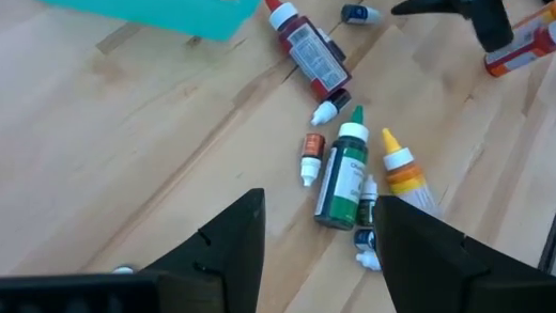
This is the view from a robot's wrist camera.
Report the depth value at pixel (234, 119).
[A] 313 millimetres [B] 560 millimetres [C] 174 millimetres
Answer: A
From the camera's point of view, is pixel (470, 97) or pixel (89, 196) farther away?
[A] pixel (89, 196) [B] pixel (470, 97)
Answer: B
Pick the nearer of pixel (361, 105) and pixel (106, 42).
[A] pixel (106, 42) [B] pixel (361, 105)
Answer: A
